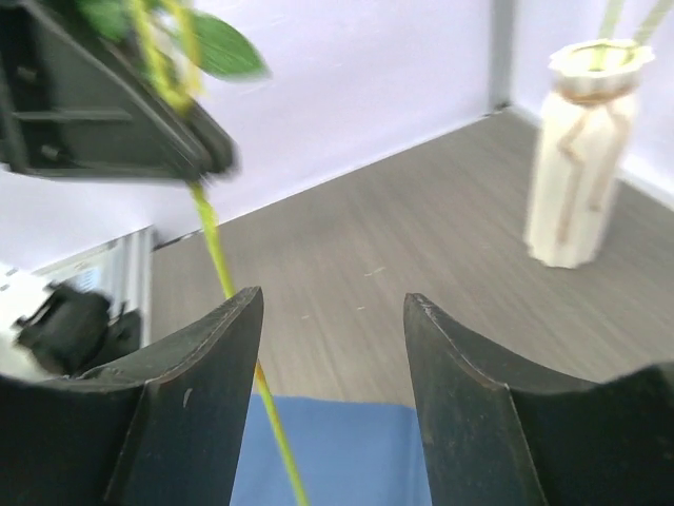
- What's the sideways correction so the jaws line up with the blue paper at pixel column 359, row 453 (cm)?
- 2.3 centimeters right
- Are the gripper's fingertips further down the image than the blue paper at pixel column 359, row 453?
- no
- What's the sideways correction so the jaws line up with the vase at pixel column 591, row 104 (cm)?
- 22.1 centimeters right
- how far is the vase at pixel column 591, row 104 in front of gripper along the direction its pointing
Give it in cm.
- 24.5 centimeters
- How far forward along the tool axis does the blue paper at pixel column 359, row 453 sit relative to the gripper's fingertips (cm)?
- 2.5 centimeters
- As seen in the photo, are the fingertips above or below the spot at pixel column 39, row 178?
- below
